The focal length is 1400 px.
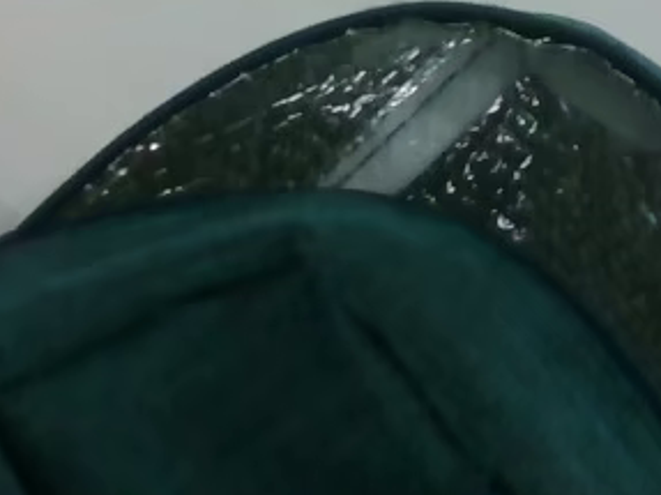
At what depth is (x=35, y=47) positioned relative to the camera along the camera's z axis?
1.278 feet

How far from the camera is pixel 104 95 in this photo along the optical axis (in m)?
0.399

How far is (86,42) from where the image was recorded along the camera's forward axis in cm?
40.3

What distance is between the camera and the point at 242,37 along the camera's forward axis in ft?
1.475

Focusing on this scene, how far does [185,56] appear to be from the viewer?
16.85 inches

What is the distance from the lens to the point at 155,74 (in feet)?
1.366

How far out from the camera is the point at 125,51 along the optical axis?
1.353 ft
